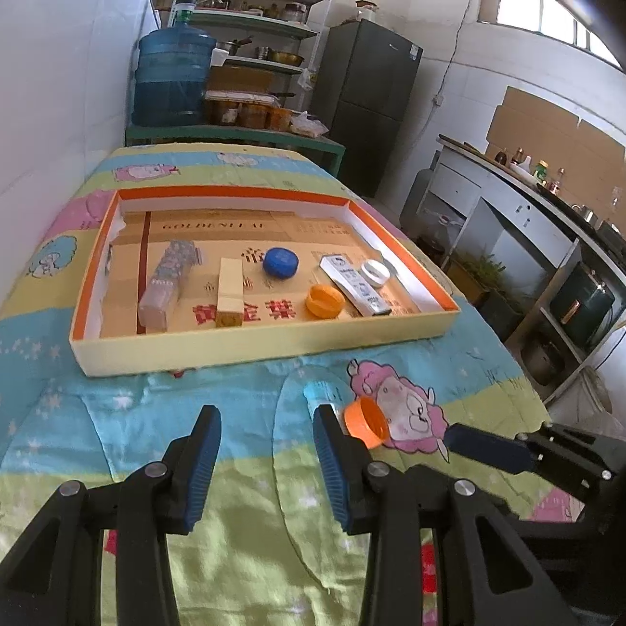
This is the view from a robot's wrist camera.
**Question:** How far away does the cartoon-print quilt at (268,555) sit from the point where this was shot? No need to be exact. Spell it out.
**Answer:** Four inches

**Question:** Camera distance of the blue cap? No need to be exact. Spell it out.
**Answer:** Ten inches

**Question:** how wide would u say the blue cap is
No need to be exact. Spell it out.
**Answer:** One inch

